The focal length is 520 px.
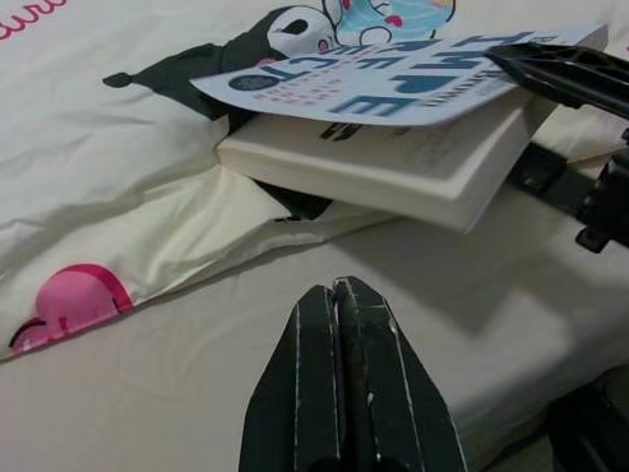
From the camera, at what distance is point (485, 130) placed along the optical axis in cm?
26.0

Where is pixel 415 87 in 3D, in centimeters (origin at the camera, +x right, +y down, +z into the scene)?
(5.3, -7.7, 27.6)

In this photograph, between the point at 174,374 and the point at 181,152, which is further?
the point at 181,152

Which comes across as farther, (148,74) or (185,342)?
(148,74)

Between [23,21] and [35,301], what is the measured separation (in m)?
0.226

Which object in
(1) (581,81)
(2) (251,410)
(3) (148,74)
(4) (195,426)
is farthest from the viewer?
(3) (148,74)

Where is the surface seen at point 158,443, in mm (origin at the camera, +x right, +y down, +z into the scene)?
(-81, 108, 269)

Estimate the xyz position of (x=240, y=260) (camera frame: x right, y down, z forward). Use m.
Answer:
(-0.045, 0.016, 0.319)

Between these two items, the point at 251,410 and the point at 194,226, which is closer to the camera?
the point at 251,410

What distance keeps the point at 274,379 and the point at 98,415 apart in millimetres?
235

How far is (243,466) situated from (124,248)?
0.841ft

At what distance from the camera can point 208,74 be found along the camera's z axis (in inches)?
14.17

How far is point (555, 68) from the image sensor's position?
0.242m

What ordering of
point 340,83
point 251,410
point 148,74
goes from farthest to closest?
point 148,74
point 340,83
point 251,410

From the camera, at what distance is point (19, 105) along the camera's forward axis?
0.327 m

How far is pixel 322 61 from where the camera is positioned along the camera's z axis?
36.3 centimetres

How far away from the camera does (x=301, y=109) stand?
28.5 centimetres

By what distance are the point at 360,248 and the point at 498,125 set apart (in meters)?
0.119

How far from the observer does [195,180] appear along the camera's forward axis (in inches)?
12.87

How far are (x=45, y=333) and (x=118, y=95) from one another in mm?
156

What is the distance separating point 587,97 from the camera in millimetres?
232

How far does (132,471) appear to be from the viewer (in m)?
0.261

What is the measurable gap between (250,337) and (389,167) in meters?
0.125
